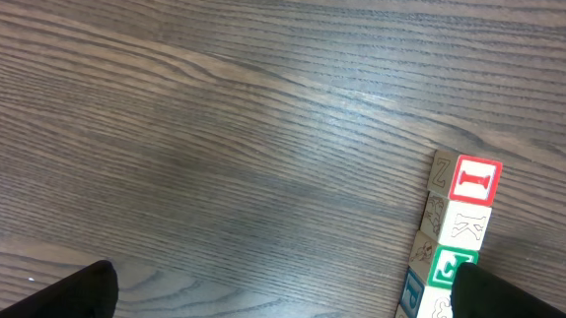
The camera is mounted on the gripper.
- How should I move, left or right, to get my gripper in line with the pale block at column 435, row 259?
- right
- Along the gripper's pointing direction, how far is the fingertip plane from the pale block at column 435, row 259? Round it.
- 9 centimetres
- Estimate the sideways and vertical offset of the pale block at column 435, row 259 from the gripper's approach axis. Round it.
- 10 centimetres right and 8 centimetres down
